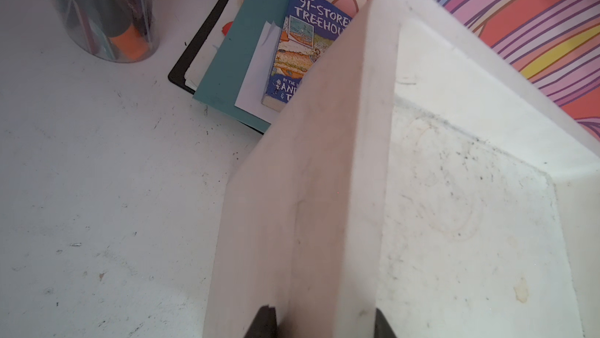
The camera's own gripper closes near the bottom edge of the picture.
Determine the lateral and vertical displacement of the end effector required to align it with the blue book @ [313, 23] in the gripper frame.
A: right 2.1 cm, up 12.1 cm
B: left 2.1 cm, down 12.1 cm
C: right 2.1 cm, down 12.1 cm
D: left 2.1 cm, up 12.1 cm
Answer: D
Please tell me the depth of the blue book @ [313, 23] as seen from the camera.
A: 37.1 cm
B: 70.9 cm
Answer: A
